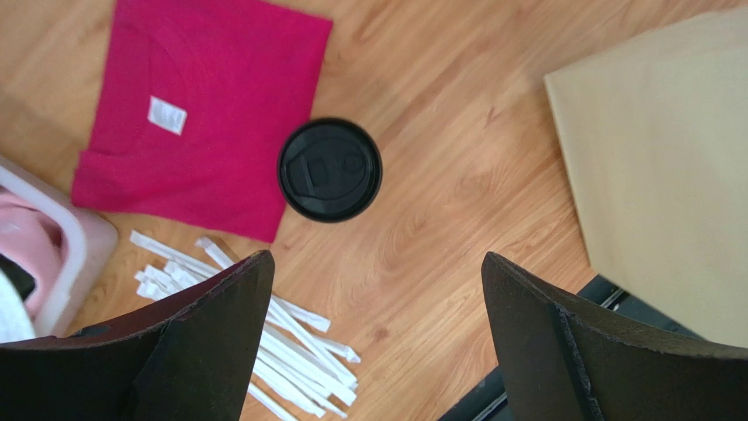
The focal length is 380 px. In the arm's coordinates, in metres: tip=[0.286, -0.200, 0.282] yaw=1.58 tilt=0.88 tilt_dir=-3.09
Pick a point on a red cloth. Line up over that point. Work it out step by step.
Red cloth: at (197, 114)
Spot straight below the gripper: (391, 232)
Gap right in the picture ≈ -0.201 m
Gap up in the picture ≈ 0.120 m
Picture right, in the arm's axes = (cos(yaw), sin(yaw)) = (cos(1.58), sin(1.58)) = (-0.009, 1.000)
Picture up, in the arm's axes = (-sin(yaw), cos(yaw)) = (-1.000, -0.009)
Move = gap right * picture right + gap up * picture up = -0.201 * (-0.009, 1.000) + 0.120 * (-1.000, -0.009) = (-0.118, -0.202) m
Goal = tip + move = (0.286, -0.200) + (-0.118, -0.202) = (0.168, -0.402) m
Distance to move = sqrt((-0.118)^2 + (-0.202)^2) = 0.234 m
Lined up already (within 0.02 m)? 0.234 >= 0.02, so no
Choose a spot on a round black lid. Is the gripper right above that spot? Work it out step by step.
Round black lid: at (330, 169)
Spot straight below the gripper: (391, 232)
Gap right in the picture ≈ -0.048 m
Gap up in the picture ≈ 0.054 m
Picture right, in the arm's axes = (cos(yaw), sin(yaw)) = (cos(1.58), sin(1.58)) = (-0.009, 1.000)
Picture up, in the arm's axes = (-sin(yaw), cos(yaw)) = (-1.000, -0.009)
Move = gap right * picture right + gap up * picture up = -0.048 * (-0.009, 1.000) + 0.054 * (-1.000, -0.009) = (-0.054, -0.048) m
Goal = tip + move = (0.286, -0.200) + (-0.054, -0.048) = (0.232, -0.248) m
Distance to move = sqrt((-0.054)^2 + (-0.048)^2) = 0.072 m
Lined up (within 0.02 m)? 0.072 >= 0.02, so no
